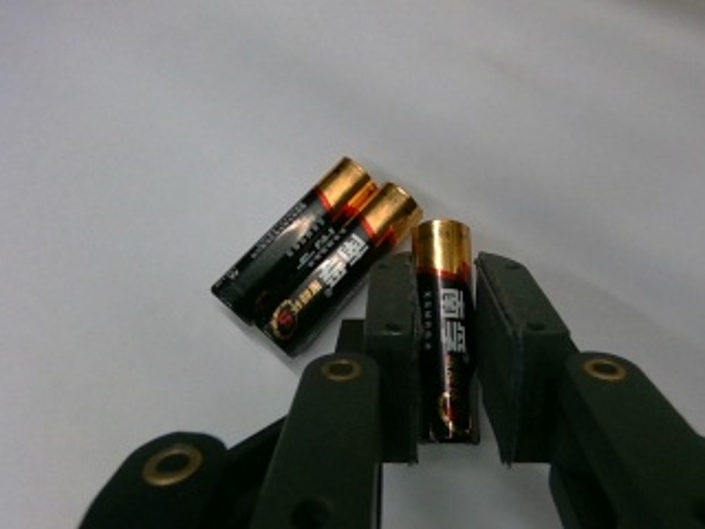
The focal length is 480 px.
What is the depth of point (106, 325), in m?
0.129
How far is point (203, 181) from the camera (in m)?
0.146
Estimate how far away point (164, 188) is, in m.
0.147
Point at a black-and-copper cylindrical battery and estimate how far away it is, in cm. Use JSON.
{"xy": [439, 236], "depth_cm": 9.4}
